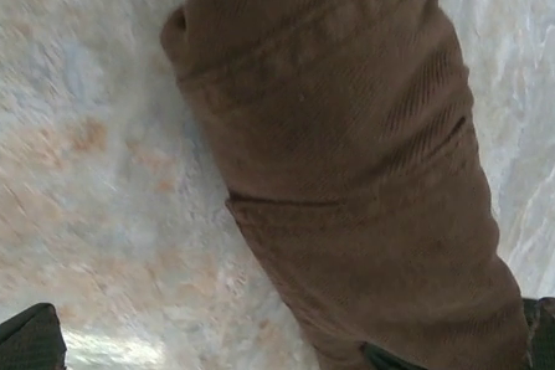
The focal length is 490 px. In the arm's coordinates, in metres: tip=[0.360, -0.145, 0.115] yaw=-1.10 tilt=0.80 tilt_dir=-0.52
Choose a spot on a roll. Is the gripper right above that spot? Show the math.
Roll: pixel (351, 144)
Spot straight below the gripper: (104, 239)
Error right in the image ≈ 0.037 m
Error up in the image ≈ 0.035 m
Image right, in the arm's axes = (cos(yaw), sin(yaw)) = (cos(-1.10), sin(-1.10)) = (0.454, -0.891)
Image up, in the arm's axes = (-sin(yaw), cos(yaw)) = (0.891, 0.454)
Move = error right × image right + error up × image up = 0.037 × (0.454, -0.891) + 0.035 × (0.891, 0.454) = (0.048, -0.017) m
Target = tip + move = (0.360, -0.145) + (0.048, -0.017) = (0.408, -0.162) m
Distance to move = √(0.048² + (-0.017)²) = 0.051 m
Lined up (within 0.02 m)? 0.051 ≥ 0.02, so no
